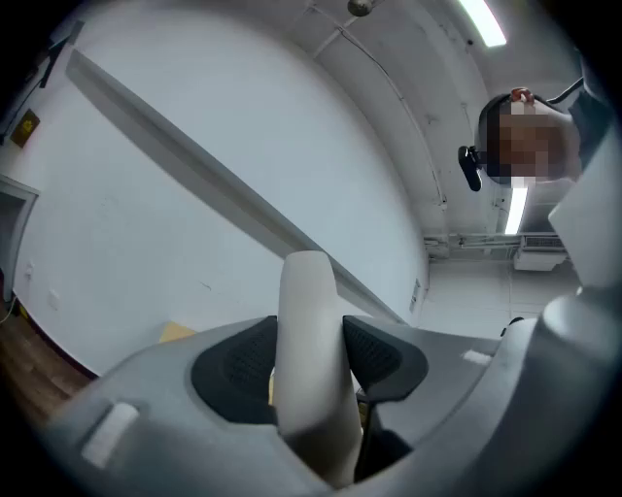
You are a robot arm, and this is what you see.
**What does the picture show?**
A fisheye view from a gripper holding a smooth, pale object between black pads, in a white-walled room with a person wearing a head-mounted device at the right.

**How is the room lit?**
It is lit by bright white tube-like lights on the ceiling.

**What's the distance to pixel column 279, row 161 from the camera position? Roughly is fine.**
~748 millimeters

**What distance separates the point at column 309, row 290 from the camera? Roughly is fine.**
~104 millimeters

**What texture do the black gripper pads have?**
Their inner faces have a fine grid of small dots or bumps.

